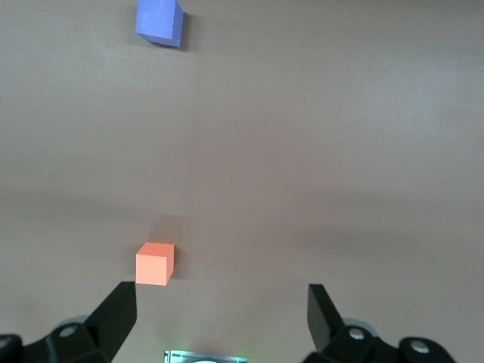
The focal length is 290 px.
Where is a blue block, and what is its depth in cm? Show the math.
Location: (159, 17)
Endpoints: (136, 20), (181, 23)
Span in the image = √((181 - 136)² + (23 - 20)²) = 45 px
Actual span ≈ 7.3 cm
Depth = focal length · actual span / span in the image = 290 · 7.3 / 45 = 47.0 cm
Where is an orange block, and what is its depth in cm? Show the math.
Location: (155, 257)
Endpoints: (154, 284), (155, 242)
Span in the image = √((155 - 154)² + (284 - 242)²) = 42 px
Actual span ≈ 8.3 cm
Depth = focal length · actual span / span in the image = 290 · 8.3 / 42 = 57.3 cm
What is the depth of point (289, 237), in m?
0.61
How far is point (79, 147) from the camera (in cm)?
57.1
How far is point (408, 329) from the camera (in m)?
0.66
